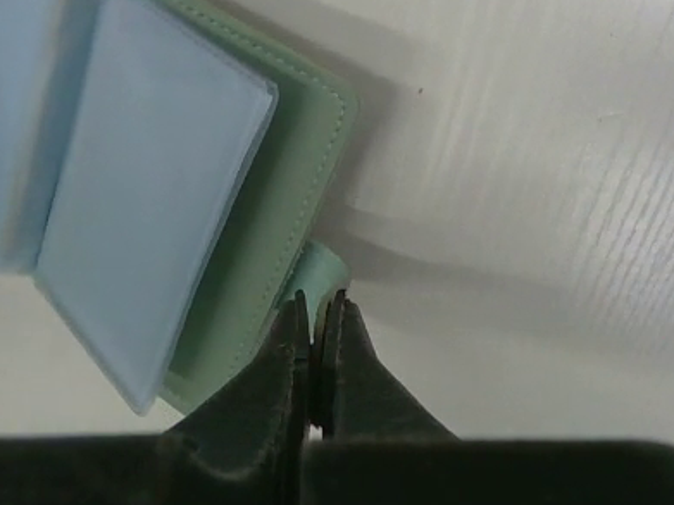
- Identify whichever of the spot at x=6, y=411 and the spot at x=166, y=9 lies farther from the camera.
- the spot at x=6, y=411
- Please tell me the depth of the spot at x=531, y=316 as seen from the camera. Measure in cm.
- 18.1 centimeters
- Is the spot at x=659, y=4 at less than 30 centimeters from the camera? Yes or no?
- yes
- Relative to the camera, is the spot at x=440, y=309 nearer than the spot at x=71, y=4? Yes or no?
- no
